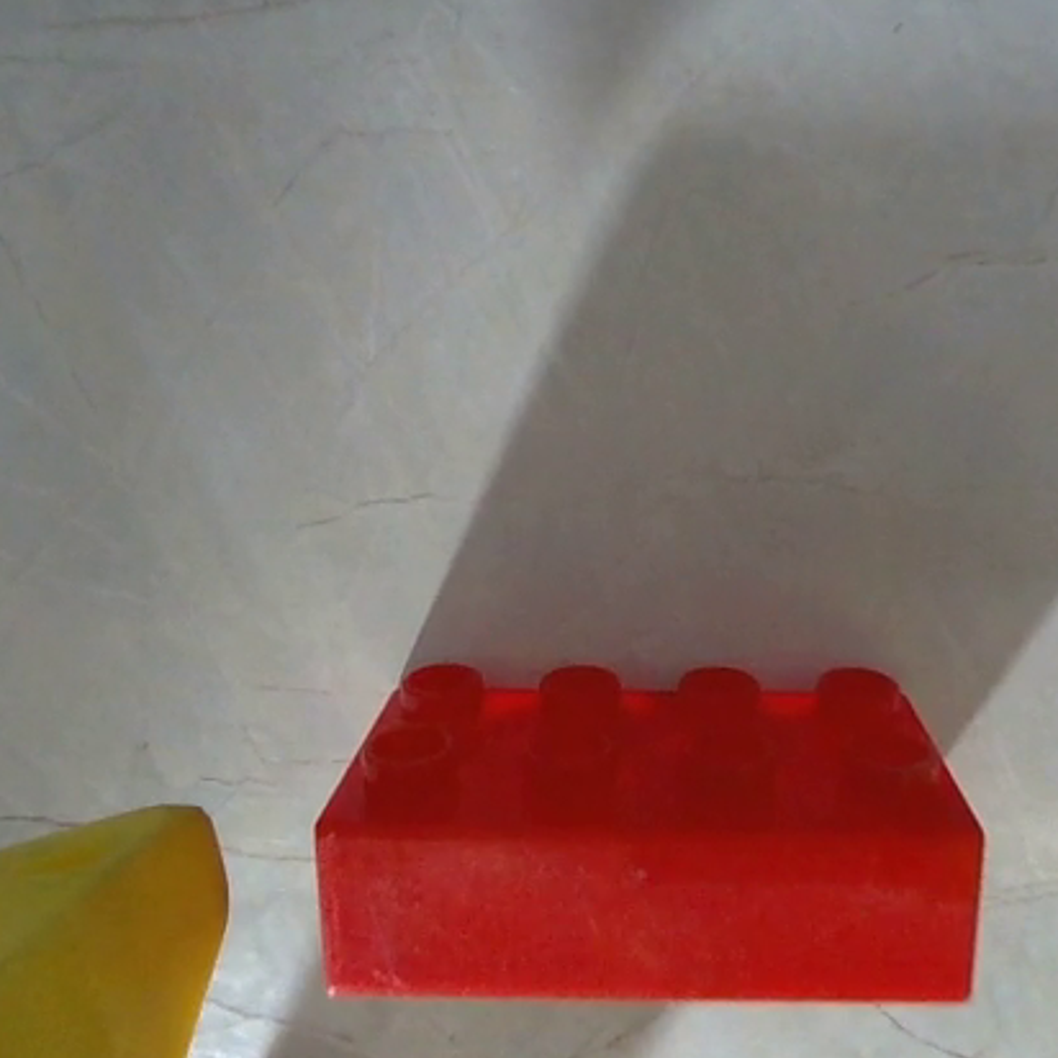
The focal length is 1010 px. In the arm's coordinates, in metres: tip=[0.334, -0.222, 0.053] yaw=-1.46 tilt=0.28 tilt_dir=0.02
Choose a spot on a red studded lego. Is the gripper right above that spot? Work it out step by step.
Red studded lego: at (715, 838)
Spot straight below the gripper: (648, 854)
Offset right in the picture: about 0.006 m
Offset up in the picture: about 0.001 m
Picture right, in the arm's axes = (cos(yaw), sin(yaw)) = (cos(-1.46), sin(-1.46)) = (0.111, -0.994)
Picture up, in the arm's axes = (-sin(yaw), cos(yaw)) = (0.994, 0.111)
Move = offset right * picture right + offset up * picture up = 0.006 * (0.111, -0.994) + 0.001 * (0.994, 0.111) = (0.002, -0.006) m
Goal = tip + move = (0.334, -0.222) + (0.002, -0.006) = (0.336, -0.228) m
Distance to move = sqrt(0.002^2 + (-0.006)^2) = 0.006 m
Lined up (within 0.02 m)? 0.006 < 0.02, so yes
